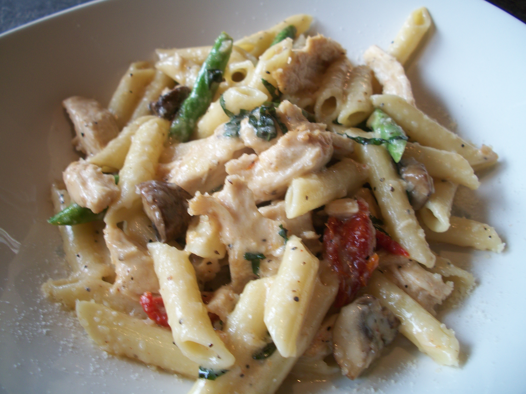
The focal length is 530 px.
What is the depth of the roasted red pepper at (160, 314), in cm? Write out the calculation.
Edges: (139, 300), (221, 327)
Real size ≈ 2.8 cm
Size in pixels = √((221 − 139)² + (327 − 300)²) = 86 px
Depth = focal length × real size ÷ size in pixels = 530 × 2.8 ÷ 86 = 17.3 cm
